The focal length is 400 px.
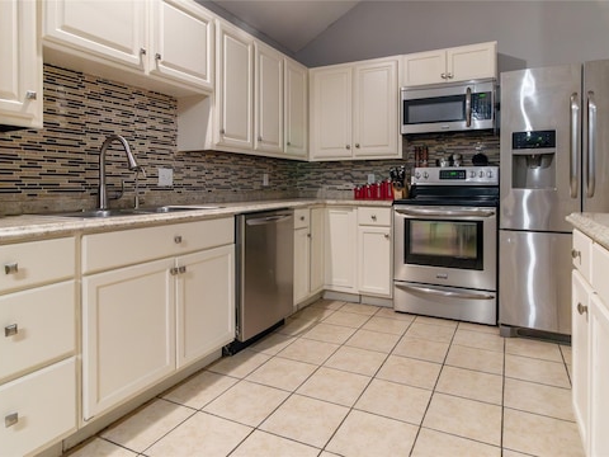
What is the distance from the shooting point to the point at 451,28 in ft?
11.9

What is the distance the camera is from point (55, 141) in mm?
2075

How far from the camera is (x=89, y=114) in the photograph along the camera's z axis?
223cm

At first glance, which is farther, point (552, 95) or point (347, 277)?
point (347, 277)

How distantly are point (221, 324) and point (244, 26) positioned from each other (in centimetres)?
259

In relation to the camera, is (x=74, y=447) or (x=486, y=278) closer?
(x=74, y=447)

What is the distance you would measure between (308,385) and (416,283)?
1.43 m

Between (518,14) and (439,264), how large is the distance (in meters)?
2.28

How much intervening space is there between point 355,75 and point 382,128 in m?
0.56

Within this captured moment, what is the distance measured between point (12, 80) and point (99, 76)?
71 cm

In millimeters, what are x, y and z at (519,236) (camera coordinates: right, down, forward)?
(1464, 56, 2651)

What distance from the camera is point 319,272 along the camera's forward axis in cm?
347

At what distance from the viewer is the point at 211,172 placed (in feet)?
10.2

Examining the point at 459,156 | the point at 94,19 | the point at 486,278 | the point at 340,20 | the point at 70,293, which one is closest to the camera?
the point at 70,293

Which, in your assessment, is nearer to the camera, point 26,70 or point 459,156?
point 26,70

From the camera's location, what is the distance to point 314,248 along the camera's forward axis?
132 inches

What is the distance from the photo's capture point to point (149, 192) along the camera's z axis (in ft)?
8.51

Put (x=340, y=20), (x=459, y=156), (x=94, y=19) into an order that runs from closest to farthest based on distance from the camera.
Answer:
(x=94, y=19) → (x=459, y=156) → (x=340, y=20)

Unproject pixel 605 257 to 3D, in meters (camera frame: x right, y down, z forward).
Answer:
(0.80, 0.08, 1.02)

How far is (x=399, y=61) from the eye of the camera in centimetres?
342

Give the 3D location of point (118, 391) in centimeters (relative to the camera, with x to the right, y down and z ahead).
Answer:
(-74, 66, 167)

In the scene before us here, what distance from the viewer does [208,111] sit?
2.68 meters

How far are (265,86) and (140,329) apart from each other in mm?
2156
